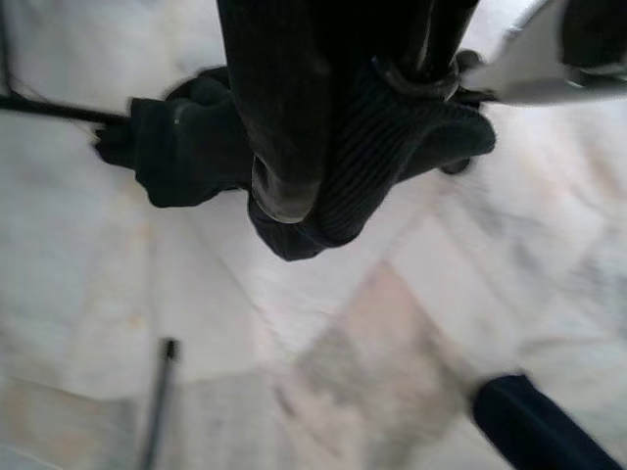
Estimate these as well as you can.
[INFO] point x=264, y=387 z distance from camera: 654 mm
[INFO] camera range to point x=561, y=281: 671 mm
[INFO] point x=513, y=160 distance from viewpoint: 643 mm
[INFO] distance from camera to point x=539, y=79: 364 mm
[INFO] distance between point x=544, y=287 and point x=264, y=387: 512 mm
[INFO] point x=544, y=287 depth (from camera): 670 mm
[INFO] measured depth of point x=500, y=300: 667 mm
[INFO] sensor-to-point x=454, y=181 distance: 640 mm
